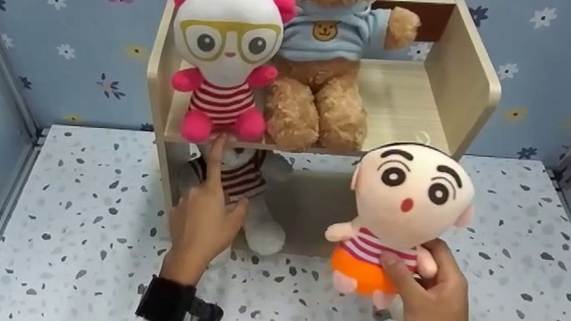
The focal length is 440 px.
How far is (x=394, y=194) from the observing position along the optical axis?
46.6 cm

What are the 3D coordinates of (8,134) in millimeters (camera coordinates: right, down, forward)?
(-613, -62, 891)

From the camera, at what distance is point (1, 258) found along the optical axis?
72.7 centimetres

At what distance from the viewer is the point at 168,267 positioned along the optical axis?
500mm

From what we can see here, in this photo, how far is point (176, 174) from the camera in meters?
0.733

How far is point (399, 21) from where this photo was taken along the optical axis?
59.2 cm

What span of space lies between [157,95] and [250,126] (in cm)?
12.5

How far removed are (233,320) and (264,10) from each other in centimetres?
49.7

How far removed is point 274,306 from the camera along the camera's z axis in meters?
0.752

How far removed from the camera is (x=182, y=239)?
20.44 inches

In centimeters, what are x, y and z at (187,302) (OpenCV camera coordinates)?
(-11.1, 16.3, 48.3)

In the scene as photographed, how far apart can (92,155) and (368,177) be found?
0.668m

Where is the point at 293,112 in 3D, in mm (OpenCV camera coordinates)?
(8, -59, 556)

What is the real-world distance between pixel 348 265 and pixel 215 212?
0.170 meters

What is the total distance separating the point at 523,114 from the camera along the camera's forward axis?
3.191ft

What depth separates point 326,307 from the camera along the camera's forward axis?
0.763m
